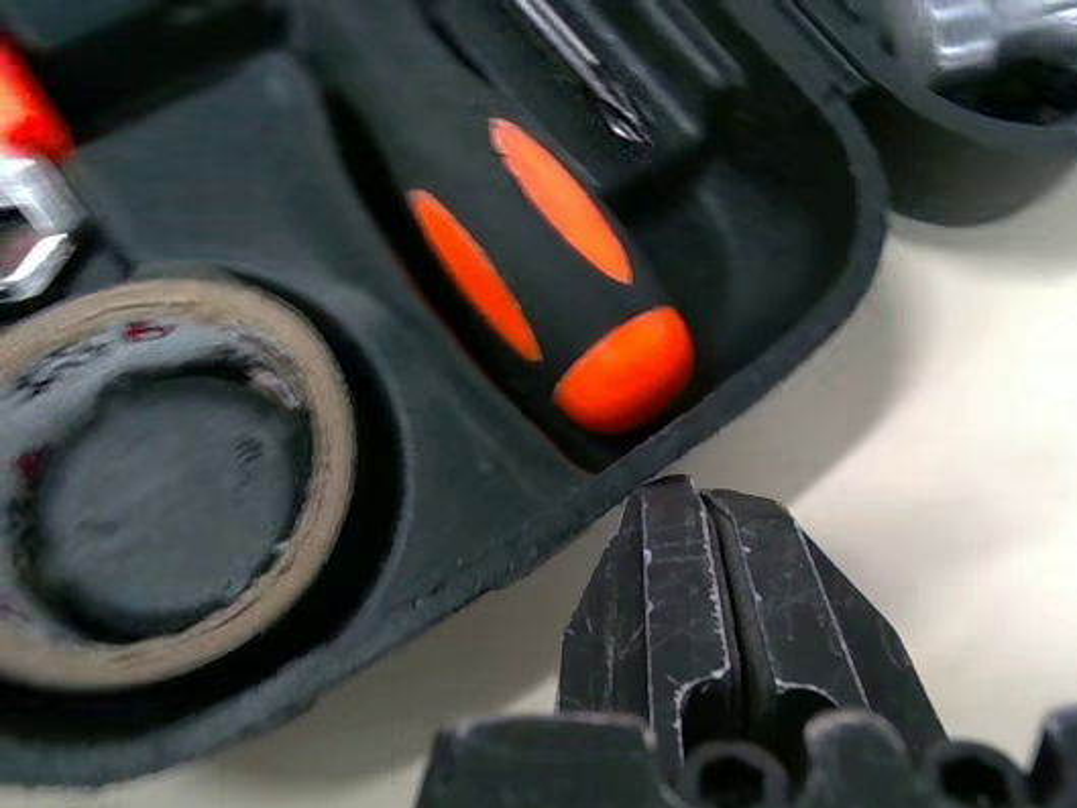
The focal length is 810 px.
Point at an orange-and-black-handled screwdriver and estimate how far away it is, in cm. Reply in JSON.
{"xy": [591, 330], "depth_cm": 11.5}
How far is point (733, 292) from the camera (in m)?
0.139
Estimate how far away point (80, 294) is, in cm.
11.5
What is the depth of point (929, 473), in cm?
12.8
